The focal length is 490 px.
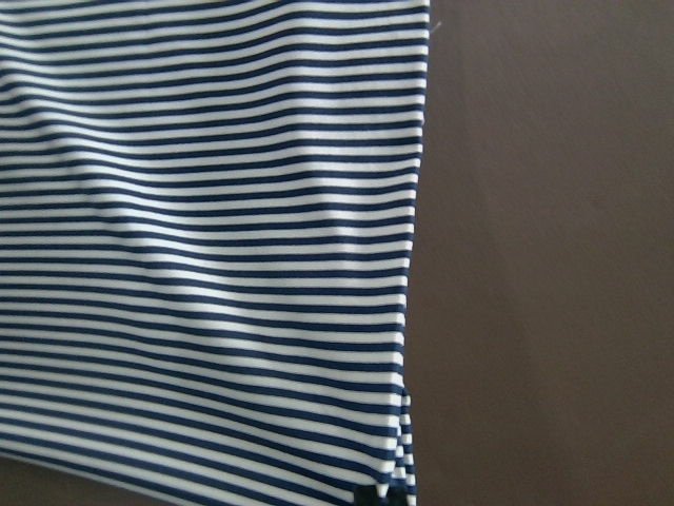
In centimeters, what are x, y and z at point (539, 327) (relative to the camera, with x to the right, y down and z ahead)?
(7.9, 3.0, 19.0)

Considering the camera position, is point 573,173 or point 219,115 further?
point 219,115

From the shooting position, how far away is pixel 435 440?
0.197 meters

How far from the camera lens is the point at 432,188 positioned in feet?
0.651

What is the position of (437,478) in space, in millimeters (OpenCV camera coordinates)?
(40, 91, 197)

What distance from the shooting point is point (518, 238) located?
192 mm

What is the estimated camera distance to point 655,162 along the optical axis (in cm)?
18.4

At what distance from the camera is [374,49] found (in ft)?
0.674

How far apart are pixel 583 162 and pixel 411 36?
0.281 ft

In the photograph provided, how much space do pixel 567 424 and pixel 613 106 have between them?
124 mm

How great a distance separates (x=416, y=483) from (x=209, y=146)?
0.167 meters

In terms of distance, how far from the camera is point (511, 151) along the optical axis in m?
0.193

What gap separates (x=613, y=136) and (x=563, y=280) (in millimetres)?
59

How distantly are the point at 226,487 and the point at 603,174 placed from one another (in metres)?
0.182

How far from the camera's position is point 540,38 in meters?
0.192

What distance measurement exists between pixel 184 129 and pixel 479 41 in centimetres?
13.1

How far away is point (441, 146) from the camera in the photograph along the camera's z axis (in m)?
0.198

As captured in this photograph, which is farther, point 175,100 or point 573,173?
point 175,100

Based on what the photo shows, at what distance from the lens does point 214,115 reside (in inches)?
8.56

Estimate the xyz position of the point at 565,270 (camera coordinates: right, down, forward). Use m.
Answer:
(0.088, 0.007, 0.189)
